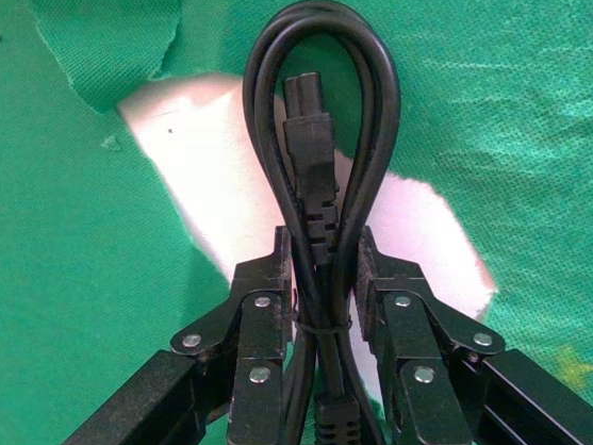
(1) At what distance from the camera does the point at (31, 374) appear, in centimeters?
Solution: About 24.8 cm from the camera.
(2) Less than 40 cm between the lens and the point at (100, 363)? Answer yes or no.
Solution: Yes
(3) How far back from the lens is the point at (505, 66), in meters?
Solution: Its depth is about 0.144 m.
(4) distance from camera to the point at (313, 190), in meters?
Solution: Depth: 0.152 m.
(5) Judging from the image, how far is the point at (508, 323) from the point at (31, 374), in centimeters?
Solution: I'd say 24.1 cm.
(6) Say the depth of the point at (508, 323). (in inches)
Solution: It's 6.3 in away.
